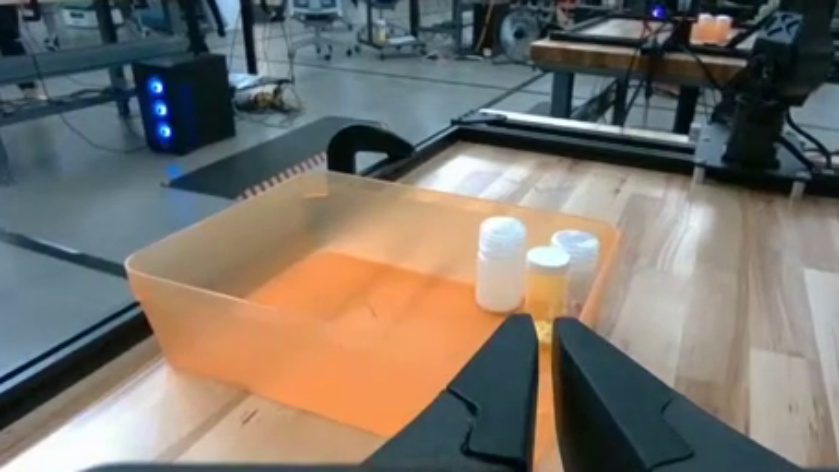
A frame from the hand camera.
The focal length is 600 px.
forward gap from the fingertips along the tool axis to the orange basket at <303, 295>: 0.301 m.
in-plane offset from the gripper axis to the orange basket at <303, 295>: 0.152 m left, then 0.129 m down.
